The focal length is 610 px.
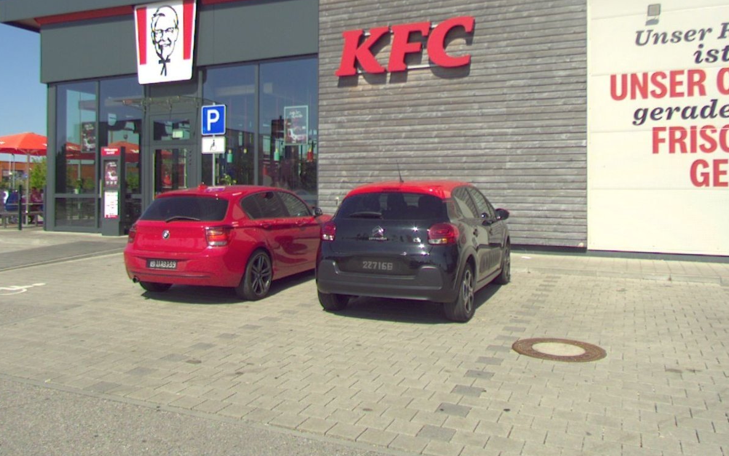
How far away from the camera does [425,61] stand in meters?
12.2

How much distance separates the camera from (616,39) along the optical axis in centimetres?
1095

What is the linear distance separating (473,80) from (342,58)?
278cm

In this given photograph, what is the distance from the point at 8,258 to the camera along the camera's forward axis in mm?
11556

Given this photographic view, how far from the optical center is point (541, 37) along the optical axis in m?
11.3

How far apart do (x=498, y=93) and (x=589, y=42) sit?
180 cm

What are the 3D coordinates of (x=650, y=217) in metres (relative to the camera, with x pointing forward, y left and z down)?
(10.95, -4.93, -0.20)

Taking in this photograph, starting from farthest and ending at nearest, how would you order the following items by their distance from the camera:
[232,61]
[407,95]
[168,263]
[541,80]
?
[232,61]
[407,95]
[541,80]
[168,263]

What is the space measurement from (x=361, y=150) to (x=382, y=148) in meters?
0.47

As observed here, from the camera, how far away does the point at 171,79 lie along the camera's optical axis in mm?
14503

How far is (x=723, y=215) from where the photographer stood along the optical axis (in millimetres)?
10514

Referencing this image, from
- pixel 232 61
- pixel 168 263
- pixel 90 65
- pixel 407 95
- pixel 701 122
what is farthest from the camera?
pixel 90 65

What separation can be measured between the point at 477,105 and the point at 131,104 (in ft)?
28.0

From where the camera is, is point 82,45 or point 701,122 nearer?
point 701,122

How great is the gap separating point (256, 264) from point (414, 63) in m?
6.40

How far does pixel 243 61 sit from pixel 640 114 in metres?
8.38

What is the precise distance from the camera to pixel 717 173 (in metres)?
10.5

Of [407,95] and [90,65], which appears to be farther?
[90,65]

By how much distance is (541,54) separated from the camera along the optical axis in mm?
11373

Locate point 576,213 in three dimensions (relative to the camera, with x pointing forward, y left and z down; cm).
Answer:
(1133, -380, -28)

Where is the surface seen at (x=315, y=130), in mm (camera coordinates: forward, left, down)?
(13153, 1075, -2050)

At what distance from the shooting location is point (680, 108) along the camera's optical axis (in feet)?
35.0
